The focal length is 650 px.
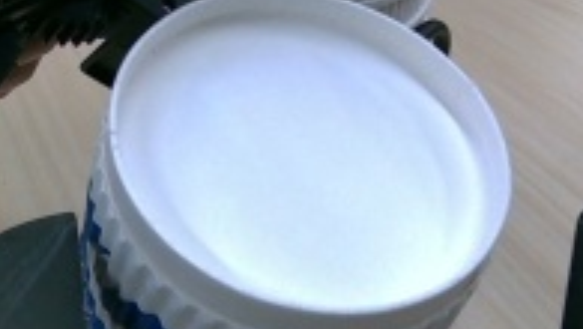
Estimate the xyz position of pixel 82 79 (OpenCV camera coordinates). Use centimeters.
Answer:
(-14.2, -5.7, 43.7)

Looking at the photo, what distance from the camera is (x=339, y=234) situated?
0.076 m

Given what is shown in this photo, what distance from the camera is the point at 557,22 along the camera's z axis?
0.444 m

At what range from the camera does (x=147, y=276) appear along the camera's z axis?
0.072 metres

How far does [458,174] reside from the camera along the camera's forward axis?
84mm

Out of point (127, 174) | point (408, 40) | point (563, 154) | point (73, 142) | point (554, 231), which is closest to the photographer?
point (127, 174)

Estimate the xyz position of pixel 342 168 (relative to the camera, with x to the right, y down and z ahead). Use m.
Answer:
(0.006, 0.001, 0.081)

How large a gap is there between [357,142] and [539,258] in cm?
25.8

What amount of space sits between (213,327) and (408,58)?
0.046 meters

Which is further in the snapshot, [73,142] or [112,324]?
[73,142]

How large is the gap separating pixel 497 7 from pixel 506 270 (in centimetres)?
22.2

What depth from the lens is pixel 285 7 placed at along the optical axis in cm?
9.2

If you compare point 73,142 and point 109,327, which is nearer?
point 109,327

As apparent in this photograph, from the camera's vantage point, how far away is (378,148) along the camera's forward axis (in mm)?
84

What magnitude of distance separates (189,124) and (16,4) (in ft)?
0.152

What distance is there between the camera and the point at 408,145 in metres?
0.086

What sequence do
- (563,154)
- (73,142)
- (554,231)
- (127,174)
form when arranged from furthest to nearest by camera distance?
(73,142), (563,154), (554,231), (127,174)

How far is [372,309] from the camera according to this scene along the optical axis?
6.9 cm

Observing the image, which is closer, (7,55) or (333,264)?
(333,264)

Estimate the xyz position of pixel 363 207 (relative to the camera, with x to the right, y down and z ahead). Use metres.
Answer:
(0.009, 0.005, 0.079)

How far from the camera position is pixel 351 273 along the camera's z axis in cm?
7.3

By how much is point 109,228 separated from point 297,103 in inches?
1.14
